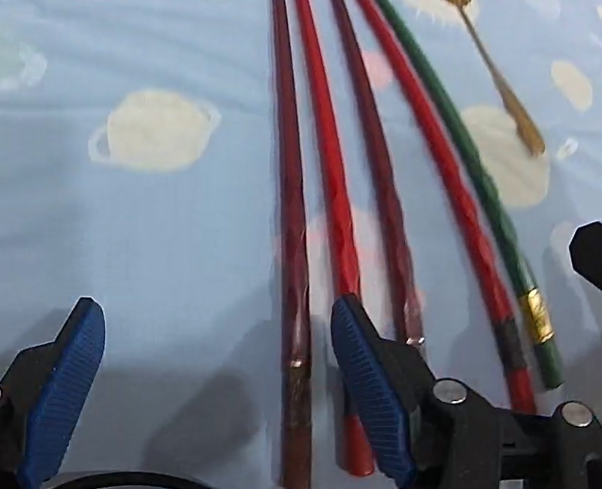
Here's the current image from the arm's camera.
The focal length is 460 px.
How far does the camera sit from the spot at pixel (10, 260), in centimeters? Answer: approx. 12.0 cm
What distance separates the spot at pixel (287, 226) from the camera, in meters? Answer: approx. 0.149 m
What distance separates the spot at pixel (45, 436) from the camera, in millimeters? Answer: approx. 70 mm
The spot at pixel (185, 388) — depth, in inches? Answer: approx. 4.9 in
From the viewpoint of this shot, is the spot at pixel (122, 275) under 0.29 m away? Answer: yes
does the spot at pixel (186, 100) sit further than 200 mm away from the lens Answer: no
